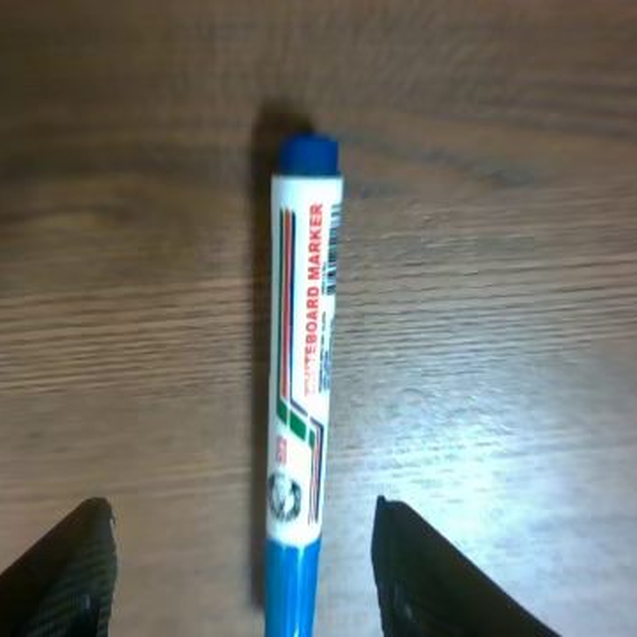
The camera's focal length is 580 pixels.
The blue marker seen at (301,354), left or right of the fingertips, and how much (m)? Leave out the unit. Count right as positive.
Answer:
+0.013
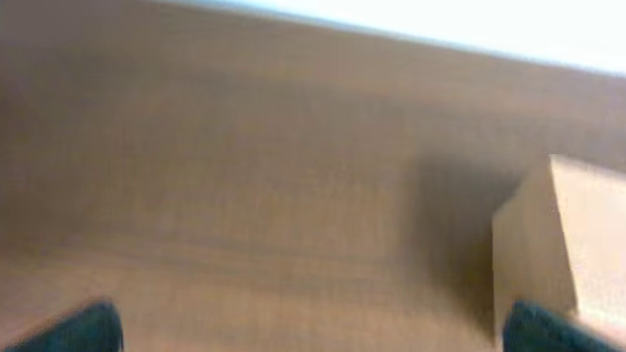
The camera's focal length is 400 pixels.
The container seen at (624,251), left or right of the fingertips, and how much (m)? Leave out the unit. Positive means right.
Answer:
+0.222
